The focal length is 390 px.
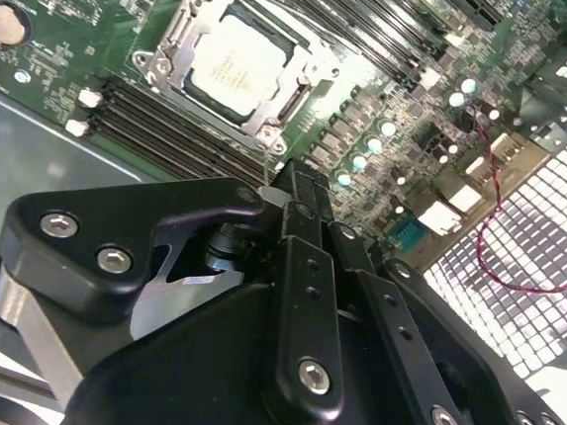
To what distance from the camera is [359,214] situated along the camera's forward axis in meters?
0.28

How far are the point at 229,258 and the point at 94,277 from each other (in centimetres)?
5.0

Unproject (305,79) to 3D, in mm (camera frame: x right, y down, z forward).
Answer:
(12, -76, 223)

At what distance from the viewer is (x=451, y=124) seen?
0.24 m

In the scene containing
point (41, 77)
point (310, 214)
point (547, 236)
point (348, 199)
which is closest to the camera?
point (310, 214)

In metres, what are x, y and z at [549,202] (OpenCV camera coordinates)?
(0.138, -0.005, 0.204)

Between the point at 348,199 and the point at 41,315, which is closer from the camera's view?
the point at 41,315

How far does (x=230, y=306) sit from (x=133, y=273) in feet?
0.07

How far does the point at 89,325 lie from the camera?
2.73 inches

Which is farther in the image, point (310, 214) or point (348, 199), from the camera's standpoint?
point (348, 199)

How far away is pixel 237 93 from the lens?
0.22 m

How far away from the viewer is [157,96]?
0.747 ft

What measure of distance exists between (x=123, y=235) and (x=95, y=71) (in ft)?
0.60

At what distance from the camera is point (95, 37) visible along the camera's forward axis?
0.21 metres

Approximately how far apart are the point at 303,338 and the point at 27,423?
1.027 ft

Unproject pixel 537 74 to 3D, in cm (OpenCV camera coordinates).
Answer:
(14.7, -8.0, 22.6)

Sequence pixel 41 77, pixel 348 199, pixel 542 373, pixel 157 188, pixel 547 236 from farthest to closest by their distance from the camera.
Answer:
pixel 348 199
pixel 41 77
pixel 547 236
pixel 542 373
pixel 157 188

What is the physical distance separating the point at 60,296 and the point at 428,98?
0.22m

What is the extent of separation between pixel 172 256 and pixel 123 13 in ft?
0.55

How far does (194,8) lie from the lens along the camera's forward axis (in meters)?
0.20

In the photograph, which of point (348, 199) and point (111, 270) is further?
point (348, 199)

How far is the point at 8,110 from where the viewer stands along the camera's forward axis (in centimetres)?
22.1

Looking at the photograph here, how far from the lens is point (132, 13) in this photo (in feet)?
0.67
